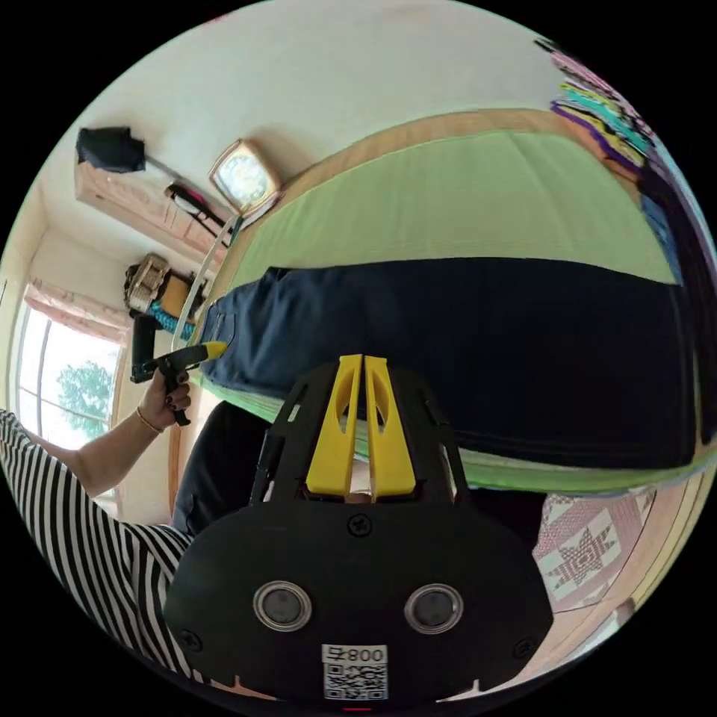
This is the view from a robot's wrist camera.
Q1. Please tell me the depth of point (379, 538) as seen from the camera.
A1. 4 centimetres

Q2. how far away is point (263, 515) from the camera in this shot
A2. 4 centimetres

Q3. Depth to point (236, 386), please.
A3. 40 centimetres

